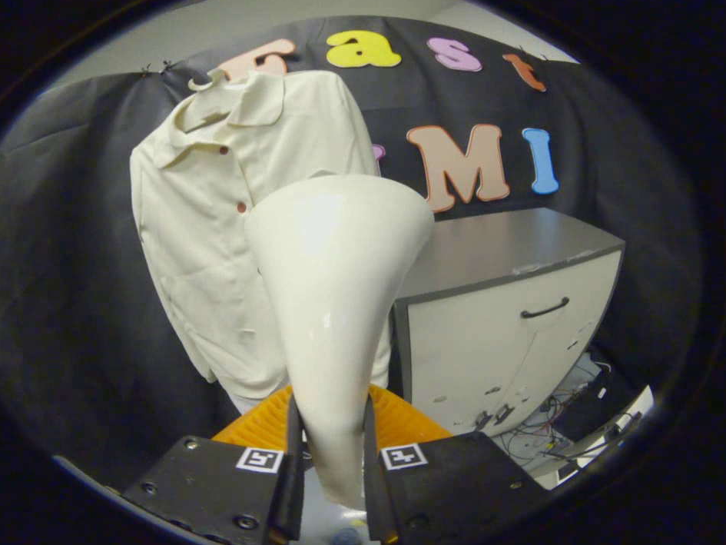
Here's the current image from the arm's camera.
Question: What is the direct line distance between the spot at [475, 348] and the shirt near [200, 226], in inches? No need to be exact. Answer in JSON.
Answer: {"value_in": 18}

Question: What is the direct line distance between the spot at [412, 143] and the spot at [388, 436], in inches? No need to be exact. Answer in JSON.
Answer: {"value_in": 29}

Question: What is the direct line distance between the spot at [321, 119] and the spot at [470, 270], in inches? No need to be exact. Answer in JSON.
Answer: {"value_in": 12}

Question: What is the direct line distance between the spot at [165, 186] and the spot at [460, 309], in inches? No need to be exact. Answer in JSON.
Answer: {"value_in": 18}

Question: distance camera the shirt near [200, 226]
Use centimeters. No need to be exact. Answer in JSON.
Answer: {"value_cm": 28}

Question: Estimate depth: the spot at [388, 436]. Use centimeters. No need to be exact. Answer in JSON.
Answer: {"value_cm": 8}

